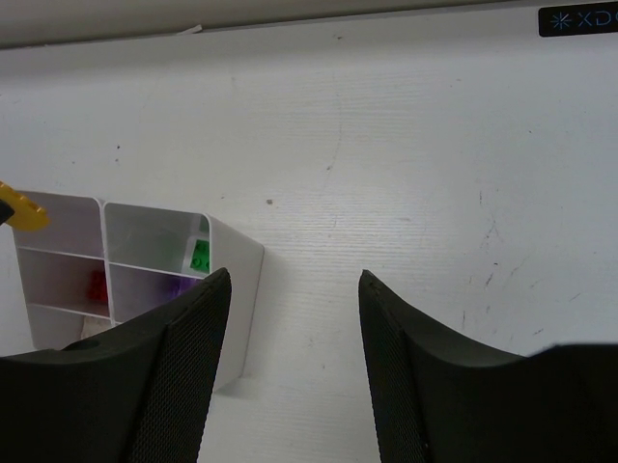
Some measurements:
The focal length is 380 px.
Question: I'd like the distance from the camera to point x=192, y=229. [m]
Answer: ~0.396 m.

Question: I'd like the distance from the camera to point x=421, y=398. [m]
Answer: ~0.068 m.

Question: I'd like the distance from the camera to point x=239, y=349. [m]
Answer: ~0.369 m.

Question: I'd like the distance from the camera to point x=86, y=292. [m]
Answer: ~0.410 m.

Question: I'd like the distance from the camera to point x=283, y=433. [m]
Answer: ~0.370 m.

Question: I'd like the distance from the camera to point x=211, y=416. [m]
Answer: ~0.386 m.

